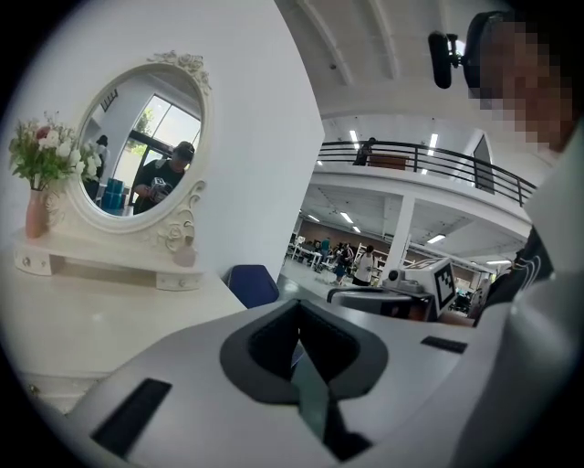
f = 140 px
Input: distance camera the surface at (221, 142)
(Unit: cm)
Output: 51cm.
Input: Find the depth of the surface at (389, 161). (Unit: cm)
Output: 276cm.
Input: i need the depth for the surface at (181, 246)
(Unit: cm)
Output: 46cm.
